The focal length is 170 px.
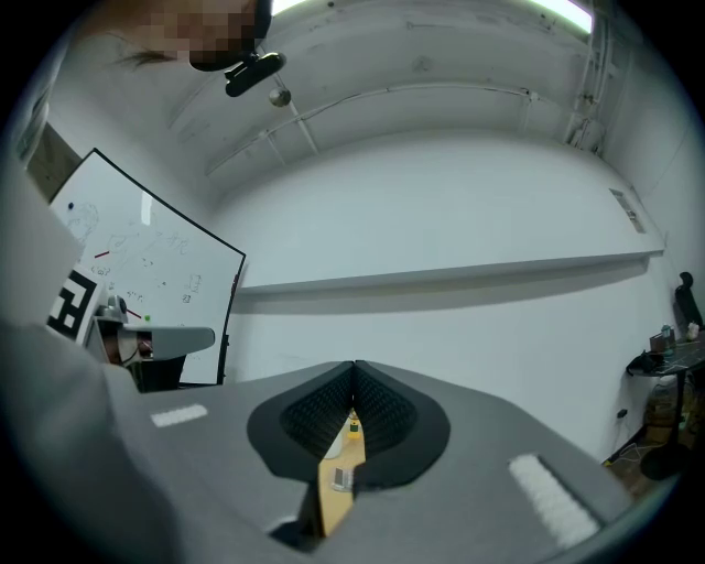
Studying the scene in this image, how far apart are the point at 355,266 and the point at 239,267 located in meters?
0.813

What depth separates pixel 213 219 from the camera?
5.758 ft

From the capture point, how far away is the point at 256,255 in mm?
1101

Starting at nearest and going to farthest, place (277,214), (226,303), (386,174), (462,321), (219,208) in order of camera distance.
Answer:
(462,321)
(226,303)
(386,174)
(277,214)
(219,208)

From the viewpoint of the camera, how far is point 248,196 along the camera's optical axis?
5.290 ft

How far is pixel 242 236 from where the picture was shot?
127.7 centimetres

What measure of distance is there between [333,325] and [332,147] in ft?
5.854

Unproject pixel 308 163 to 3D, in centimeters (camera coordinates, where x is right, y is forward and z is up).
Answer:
(-48.1, 148.6, 119.7)

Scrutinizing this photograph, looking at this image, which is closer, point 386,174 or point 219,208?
point 386,174

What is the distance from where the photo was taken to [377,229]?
0.876 meters

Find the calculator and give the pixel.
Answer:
(339, 479)

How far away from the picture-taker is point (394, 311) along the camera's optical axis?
32.80 inches

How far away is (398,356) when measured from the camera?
0.743 metres

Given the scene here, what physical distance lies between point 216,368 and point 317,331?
66.2 centimetres

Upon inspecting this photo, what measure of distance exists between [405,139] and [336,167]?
70.8 cm

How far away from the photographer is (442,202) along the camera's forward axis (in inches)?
32.86

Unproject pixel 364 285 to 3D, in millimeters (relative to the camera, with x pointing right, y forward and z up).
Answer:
(47, 903, -38)

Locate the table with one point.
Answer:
(333, 501)

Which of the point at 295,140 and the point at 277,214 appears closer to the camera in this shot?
the point at 277,214
